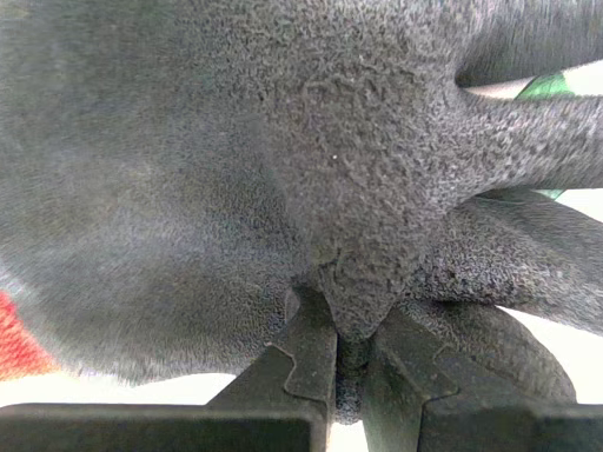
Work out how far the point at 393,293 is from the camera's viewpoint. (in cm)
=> Estimated at 9.7 centimeters.
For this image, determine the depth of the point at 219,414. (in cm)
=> I'd say 3.3 centimeters.
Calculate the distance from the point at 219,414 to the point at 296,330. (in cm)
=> Looks like 4.5 centimeters.
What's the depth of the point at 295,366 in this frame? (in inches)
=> 2.5 inches.
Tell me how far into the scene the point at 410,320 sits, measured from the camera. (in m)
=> I'd say 0.083 meters.
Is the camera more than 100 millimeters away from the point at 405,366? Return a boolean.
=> false
